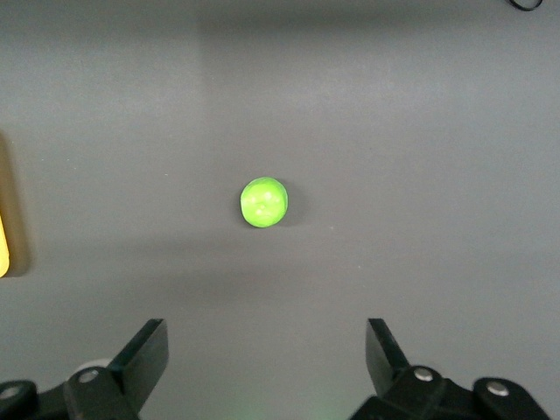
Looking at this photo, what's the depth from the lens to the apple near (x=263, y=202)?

511 mm

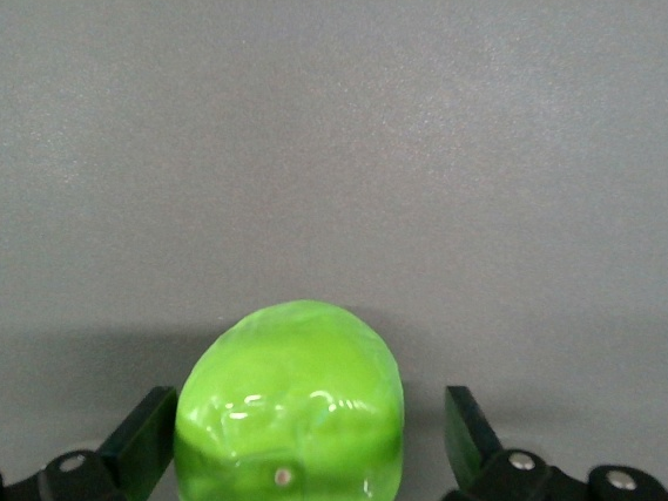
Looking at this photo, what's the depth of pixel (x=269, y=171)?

183 mm

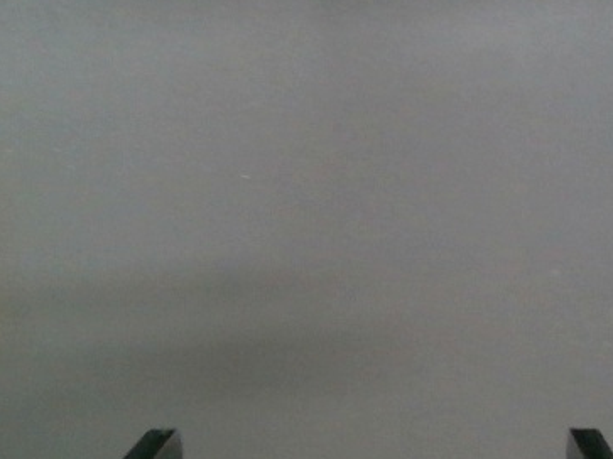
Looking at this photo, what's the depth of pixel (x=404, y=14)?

542 mm

